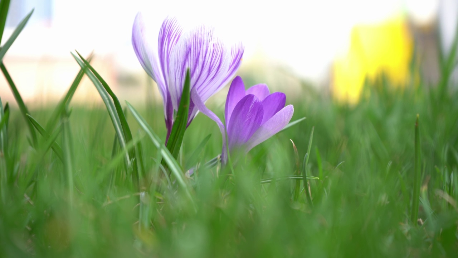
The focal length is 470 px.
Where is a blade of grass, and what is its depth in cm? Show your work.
Position in the image: (120, 118)
Endpoints: (76, 51), (138, 187)
Size in pixels = √((138 - 76)² + (187 - 51)²) = 149 px
Physical size ≈ 6.3 cm
Depth = focal length · physical size / size in pixels = 470 · 6.3 / 149 = 19.9 cm
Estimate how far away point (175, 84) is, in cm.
20.0
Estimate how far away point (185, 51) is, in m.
0.19
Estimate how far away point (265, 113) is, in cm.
19.8
